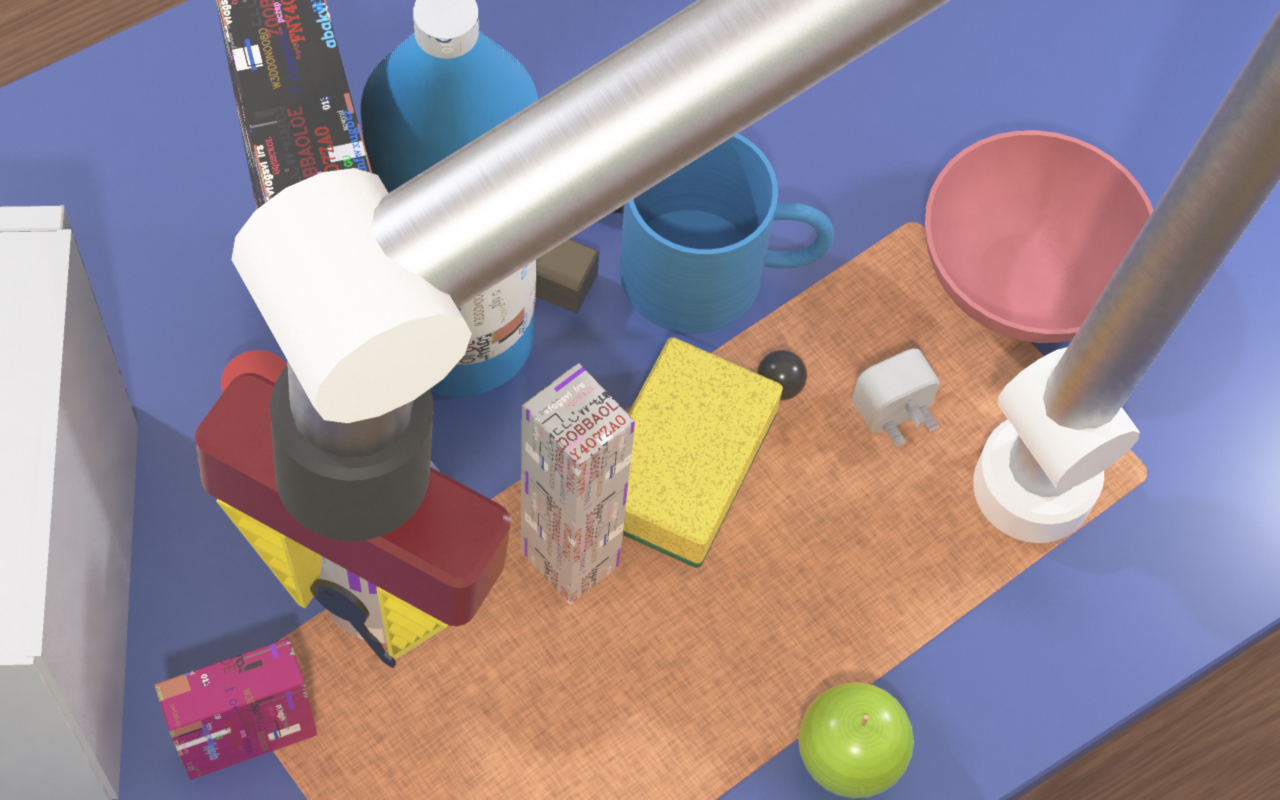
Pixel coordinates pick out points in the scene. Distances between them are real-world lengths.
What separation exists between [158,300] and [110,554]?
198mm

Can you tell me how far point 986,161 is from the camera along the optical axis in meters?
1.35

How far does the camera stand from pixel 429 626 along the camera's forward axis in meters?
0.84

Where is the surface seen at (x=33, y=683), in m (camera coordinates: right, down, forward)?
(-0.273, 0.127, 1.014)

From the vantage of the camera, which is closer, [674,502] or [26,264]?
[26,264]

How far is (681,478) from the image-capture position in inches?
49.05

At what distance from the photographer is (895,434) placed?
1290 mm

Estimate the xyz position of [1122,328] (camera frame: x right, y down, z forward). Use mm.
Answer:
(236, -35, 1102)

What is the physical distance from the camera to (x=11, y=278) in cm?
107.7

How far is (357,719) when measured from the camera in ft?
3.98

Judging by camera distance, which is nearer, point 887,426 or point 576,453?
point 576,453

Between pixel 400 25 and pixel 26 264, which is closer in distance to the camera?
pixel 26 264

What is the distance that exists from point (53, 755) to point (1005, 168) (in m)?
0.65

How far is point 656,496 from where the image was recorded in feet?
4.07

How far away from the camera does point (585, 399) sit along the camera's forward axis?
3.605 feet

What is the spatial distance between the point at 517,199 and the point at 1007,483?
0.64 meters

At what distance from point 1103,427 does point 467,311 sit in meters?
0.34

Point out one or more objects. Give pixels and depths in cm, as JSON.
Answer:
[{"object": "sponge", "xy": [693, 448], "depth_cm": 125.4}, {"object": "box", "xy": [574, 481], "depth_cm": 110.4}]
